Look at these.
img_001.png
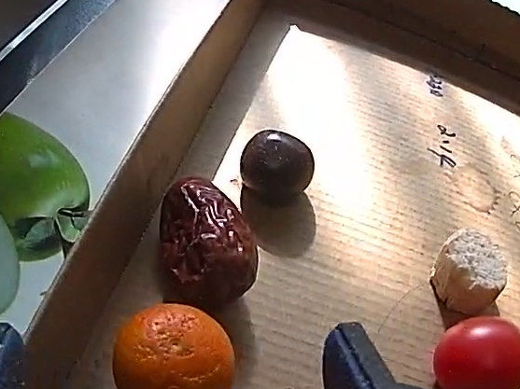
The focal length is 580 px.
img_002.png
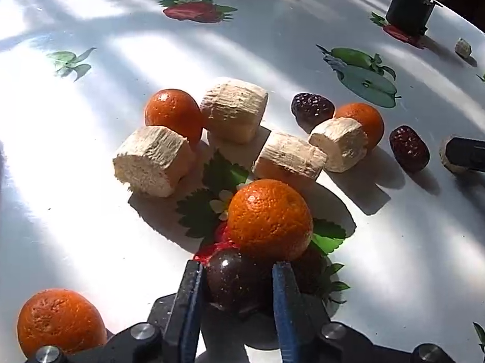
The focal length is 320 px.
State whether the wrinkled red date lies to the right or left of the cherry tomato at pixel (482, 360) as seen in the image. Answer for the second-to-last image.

left

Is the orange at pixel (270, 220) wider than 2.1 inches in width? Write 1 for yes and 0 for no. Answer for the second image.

0

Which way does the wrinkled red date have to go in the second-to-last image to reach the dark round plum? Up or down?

up

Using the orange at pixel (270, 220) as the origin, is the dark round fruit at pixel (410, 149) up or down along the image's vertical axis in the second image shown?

up

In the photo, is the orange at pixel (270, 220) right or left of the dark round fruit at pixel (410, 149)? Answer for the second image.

left

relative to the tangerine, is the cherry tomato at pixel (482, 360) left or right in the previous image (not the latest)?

right

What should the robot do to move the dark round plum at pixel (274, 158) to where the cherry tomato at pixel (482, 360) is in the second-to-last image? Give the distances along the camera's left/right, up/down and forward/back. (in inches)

right by 2.3 inches / down by 2.5 inches / back by 2.0 inches

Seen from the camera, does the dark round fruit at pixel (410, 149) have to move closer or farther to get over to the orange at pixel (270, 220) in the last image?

closer

